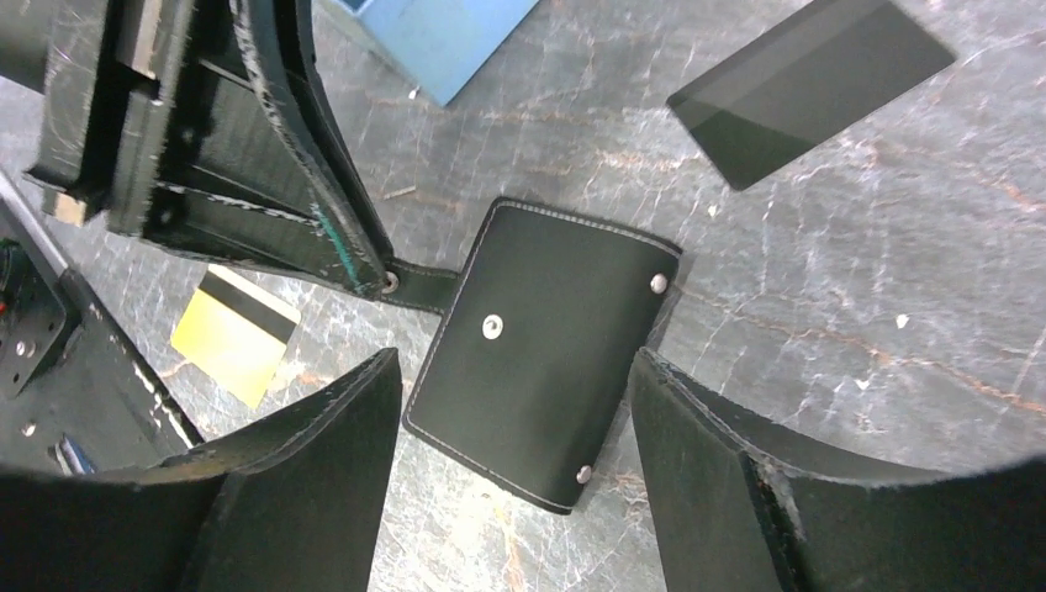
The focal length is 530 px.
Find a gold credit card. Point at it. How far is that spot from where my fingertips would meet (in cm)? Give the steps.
Where the fingertips would meet: pixel (514, 357), depth ≈ 15.0 cm
Gold credit card: pixel (237, 323), depth ≈ 28.9 cm
Forward = object depth - fingertip depth = 28.9 - 15.0 = 13.9 cm
Right of the fingertips ≈ -15.3 cm
Down from the fingertips ≈ -0.3 cm
Total distance = √(forward² + right² + down²) = √(13.9² + (-15.3)² + (-0.3)²) = 20.7 cm
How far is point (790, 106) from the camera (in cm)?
20.1
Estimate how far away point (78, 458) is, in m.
0.307
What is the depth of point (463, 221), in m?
0.248
